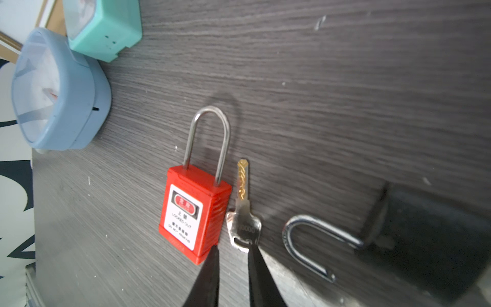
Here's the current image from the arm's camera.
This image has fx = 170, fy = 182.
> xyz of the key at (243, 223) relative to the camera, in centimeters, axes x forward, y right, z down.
(10.6, 0.5, 3.9)
